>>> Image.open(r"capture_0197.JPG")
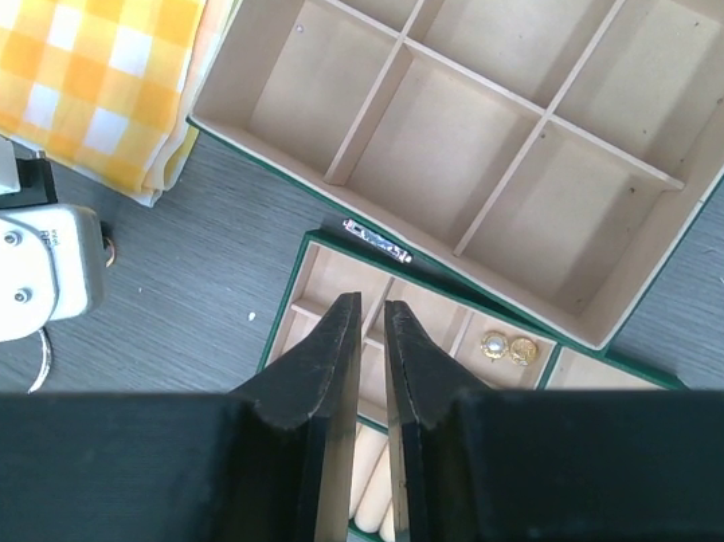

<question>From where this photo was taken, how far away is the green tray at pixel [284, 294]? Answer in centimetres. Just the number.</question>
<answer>32.4</answer>
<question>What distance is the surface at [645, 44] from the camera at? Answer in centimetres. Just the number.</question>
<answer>25.1</answer>
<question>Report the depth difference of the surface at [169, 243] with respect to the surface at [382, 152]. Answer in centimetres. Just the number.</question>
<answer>4.6</answer>
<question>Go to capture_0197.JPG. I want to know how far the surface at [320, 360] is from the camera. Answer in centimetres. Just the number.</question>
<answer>9.8</answer>
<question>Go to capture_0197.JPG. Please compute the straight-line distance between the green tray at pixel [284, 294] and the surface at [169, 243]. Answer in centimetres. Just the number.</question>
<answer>8.3</answer>
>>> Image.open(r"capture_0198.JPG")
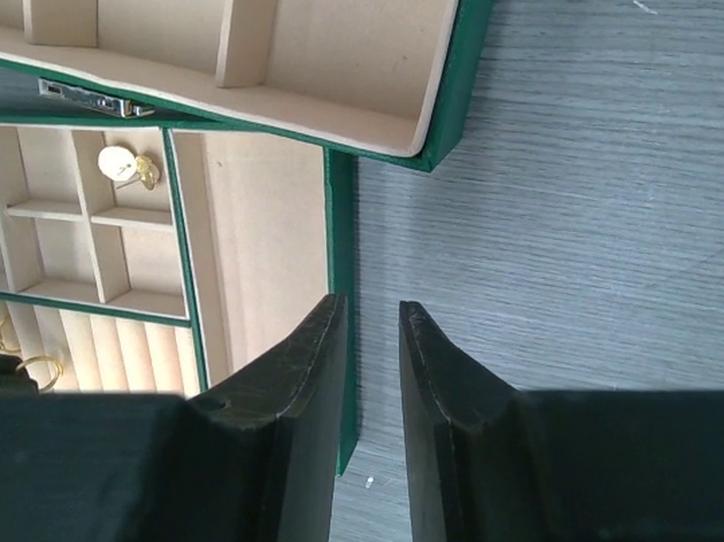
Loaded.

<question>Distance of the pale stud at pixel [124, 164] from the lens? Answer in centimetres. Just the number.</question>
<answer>22.6</answer>
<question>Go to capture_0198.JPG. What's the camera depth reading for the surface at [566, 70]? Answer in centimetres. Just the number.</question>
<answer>17.1</answer>
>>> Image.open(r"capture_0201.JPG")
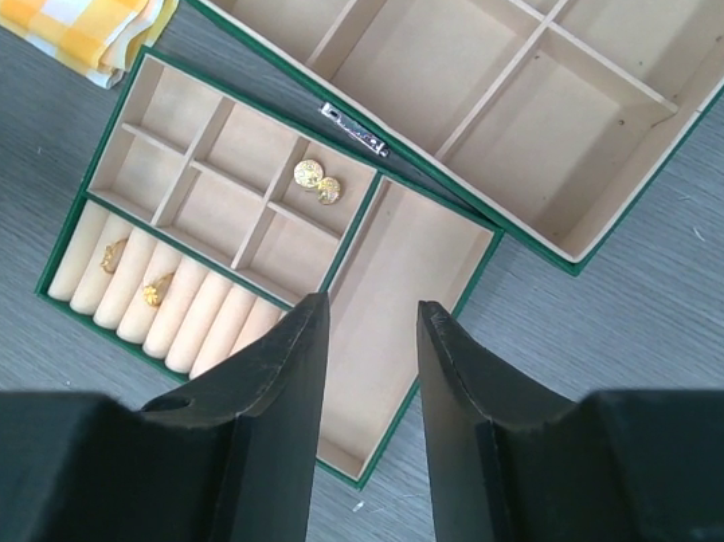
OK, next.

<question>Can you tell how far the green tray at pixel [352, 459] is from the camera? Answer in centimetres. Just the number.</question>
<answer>29.0</answer>
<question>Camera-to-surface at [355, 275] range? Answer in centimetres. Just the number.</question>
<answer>28.5</answer>
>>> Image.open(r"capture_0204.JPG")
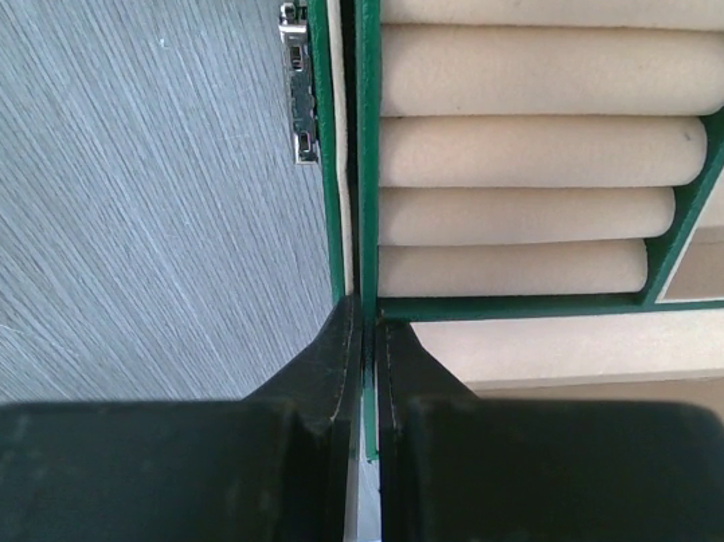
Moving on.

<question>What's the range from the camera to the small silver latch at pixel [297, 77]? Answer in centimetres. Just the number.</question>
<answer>10.8</answer>
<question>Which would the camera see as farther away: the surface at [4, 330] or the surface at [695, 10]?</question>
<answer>surface at [4, 330]</answer>
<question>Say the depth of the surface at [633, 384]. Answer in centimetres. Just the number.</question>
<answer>19.0</answer>
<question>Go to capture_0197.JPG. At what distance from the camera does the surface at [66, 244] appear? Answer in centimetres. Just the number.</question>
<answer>18.5</answer>
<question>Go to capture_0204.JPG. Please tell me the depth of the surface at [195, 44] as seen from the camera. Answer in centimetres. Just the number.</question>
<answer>15.7</answer>
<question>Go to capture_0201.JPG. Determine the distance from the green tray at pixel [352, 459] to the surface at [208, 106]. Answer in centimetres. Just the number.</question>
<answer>21.1</answer>
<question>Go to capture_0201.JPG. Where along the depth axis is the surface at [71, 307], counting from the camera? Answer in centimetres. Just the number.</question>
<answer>30.3</answer>
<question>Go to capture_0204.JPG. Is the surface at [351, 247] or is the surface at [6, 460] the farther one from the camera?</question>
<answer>surface at [351, 247]</answer>
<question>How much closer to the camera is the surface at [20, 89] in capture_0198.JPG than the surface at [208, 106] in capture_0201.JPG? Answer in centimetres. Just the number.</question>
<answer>5.2</answer>
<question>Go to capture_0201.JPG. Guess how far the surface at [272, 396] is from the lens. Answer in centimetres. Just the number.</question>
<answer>8.0</answer>
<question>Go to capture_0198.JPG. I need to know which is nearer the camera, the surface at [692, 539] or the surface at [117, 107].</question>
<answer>surface at [692, 539]</answer>
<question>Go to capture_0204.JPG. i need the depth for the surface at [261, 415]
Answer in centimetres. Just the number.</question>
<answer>3.5</answer>
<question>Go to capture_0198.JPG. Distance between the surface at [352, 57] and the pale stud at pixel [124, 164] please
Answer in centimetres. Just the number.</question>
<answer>11.1</answer>
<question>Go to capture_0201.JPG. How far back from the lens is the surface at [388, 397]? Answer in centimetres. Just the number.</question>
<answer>28.8</answer>
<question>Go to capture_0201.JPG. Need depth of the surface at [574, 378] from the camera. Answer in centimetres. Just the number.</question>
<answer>27.2</answer>
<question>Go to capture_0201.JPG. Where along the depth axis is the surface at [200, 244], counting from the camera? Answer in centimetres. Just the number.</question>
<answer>29.3</answer>
